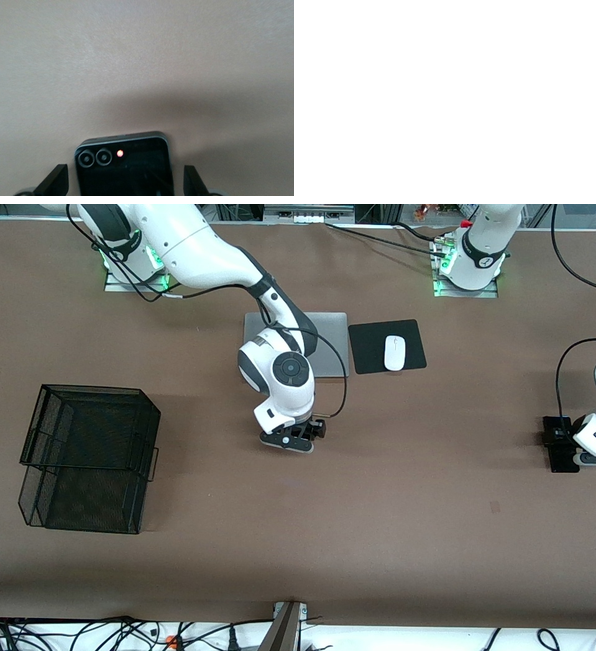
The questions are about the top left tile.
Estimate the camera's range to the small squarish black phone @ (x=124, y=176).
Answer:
The depth of the small squarish black phone @ (x=124, y=176) is 147 mm.
